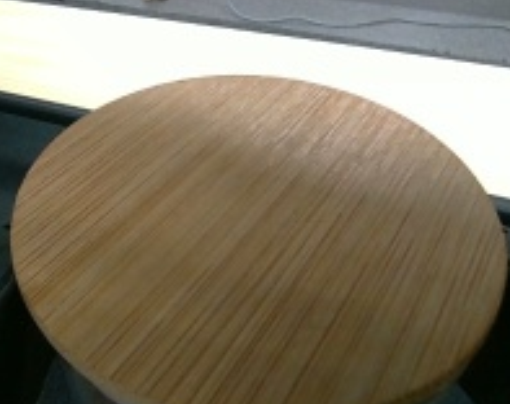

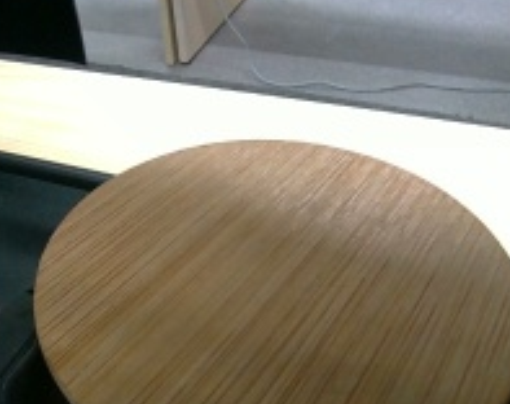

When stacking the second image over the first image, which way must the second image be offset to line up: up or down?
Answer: up
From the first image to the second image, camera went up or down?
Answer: up
